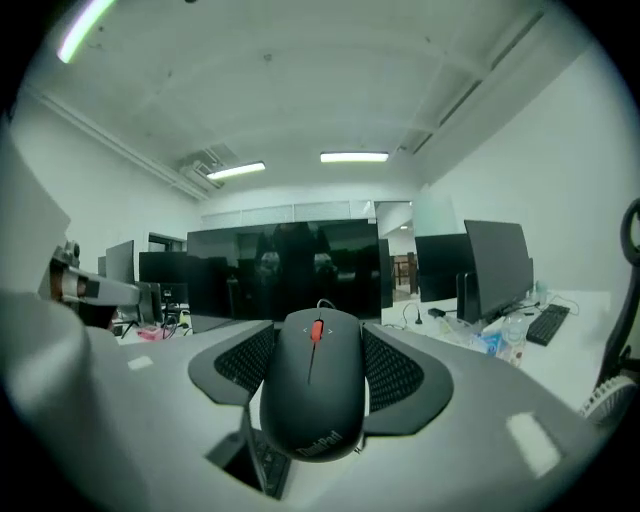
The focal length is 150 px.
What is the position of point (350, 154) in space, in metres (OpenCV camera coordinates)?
(0.488, -1.620, 2.245)

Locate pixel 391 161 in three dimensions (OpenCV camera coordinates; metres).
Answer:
(1.665, -2.131, 3.077)

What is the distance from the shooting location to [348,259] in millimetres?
384

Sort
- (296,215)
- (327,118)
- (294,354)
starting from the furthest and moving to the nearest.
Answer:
(296,215), (327,118), (294,354)

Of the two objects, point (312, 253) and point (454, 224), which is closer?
point (312, 253)

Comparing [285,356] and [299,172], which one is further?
[299,172]

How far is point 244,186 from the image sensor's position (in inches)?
123.75

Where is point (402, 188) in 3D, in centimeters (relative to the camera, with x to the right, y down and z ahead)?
(184.4, -142.8, 303.9)

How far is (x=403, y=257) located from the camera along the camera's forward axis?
10.259 feet

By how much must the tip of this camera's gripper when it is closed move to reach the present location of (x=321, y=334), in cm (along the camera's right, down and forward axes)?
(0.7, 0.6, -0.8)

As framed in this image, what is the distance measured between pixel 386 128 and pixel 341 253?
3.41 meters

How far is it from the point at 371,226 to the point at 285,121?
112.01 inches

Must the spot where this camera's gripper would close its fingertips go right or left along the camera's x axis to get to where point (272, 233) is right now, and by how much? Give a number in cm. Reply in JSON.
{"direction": "left", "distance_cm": 12.4}

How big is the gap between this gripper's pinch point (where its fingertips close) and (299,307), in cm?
29.3

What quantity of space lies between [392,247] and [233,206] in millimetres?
3722

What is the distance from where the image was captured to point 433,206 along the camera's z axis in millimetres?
2316

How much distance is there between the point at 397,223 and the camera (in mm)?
3095

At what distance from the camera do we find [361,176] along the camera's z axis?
3.08 metres

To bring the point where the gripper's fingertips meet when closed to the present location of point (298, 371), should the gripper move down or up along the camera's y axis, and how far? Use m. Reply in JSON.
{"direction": "down", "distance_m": 0.023}

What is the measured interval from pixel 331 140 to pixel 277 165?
1.33 meters

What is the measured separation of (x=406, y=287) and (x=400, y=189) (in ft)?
7.35

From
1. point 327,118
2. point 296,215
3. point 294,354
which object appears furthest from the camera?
point 296,215

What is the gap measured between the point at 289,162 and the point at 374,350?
3.78m

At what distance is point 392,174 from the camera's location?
10.052 ft

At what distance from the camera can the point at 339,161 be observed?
3.10 meters

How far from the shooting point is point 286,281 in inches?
15.07
